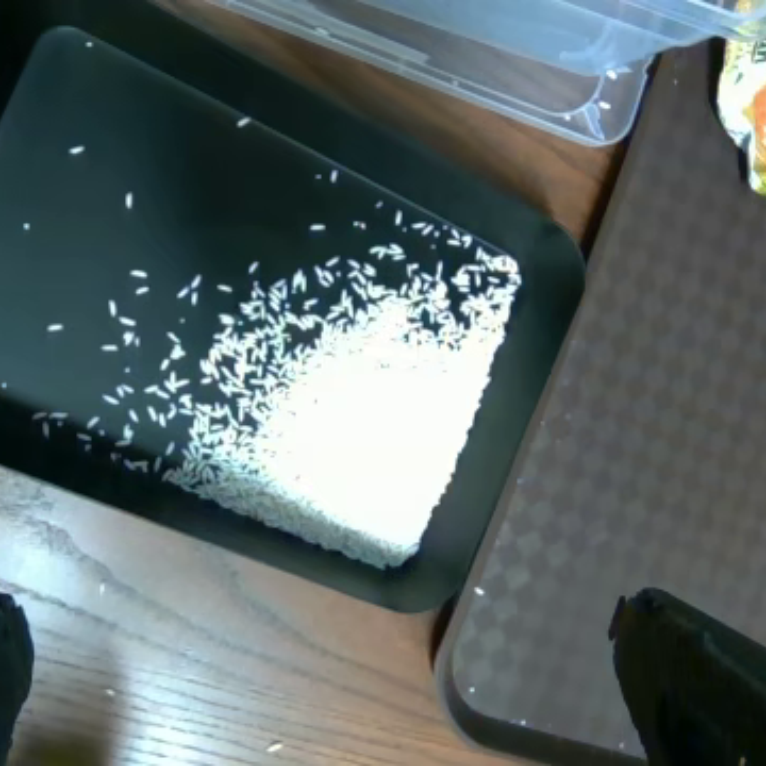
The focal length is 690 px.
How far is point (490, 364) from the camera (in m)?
0.347
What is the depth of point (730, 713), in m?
0.067
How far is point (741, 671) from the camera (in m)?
0.068
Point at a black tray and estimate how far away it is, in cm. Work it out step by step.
Pixel: (139, 92)
Endpoints: (126, 510), (297, 88)
Span in pixels = sqrt((297 - 126)**2 + (510 - 88)**2) = 455 px
Physical span ~ 20.3 cm
Depth = focal length * physical span / span in pixels = 690 * 20.3 / 455 = 30.8 cm
